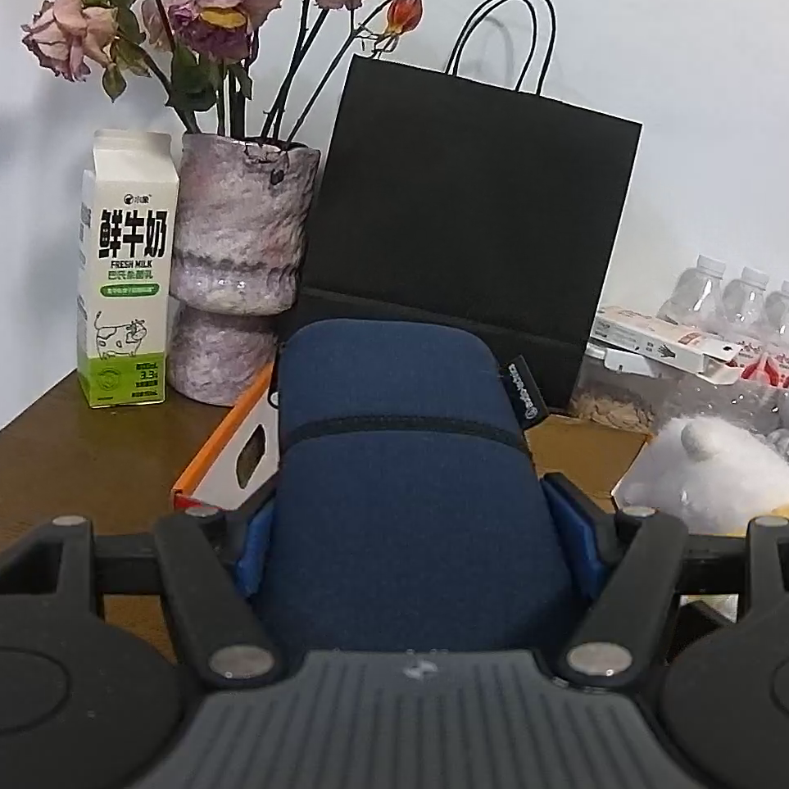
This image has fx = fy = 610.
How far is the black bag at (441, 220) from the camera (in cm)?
50.7
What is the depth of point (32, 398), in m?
0.648
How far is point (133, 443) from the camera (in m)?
0.440
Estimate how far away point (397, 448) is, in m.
0.127
